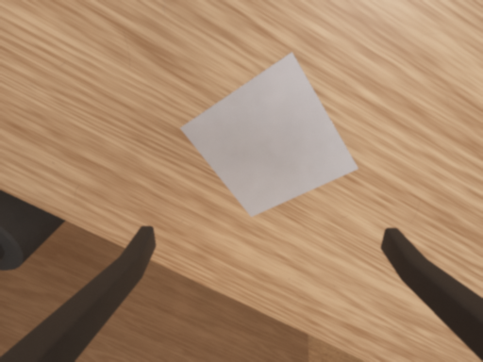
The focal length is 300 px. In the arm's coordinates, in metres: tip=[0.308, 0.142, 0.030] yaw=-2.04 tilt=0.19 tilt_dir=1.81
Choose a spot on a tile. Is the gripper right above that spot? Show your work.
Tile: pixel (271, 139)
Where the gripper would land: (281, 126)
Error right in the image: about -0.007 m
Error up in the image: about -0.010 m
Image right, in the arm's axes = (cos(yaw), sin(yaw)) = (cos(-2.04), sin(-2.04)) = (-0.452, -0.892)
Image up, in the arm's axes = (-sin(yaw), cos(yaw)) = (0.892, -0.452)
Move = error right * image right + error up * image up = -0.007 * (-0.452, -0.892) + (-0.010) * (0.892, -0.452) = (-0.006, 0.011) m
Target = tip + move = (0.308, 0.142) + (-0.006, 0.011) = (0.302, 0.153) m
Length of the move = sqrt((-0.006)^2 + 0.011^2) = 0.013 m
Lined up (within 0.02 m)? 0.013 < 0.02, so yes
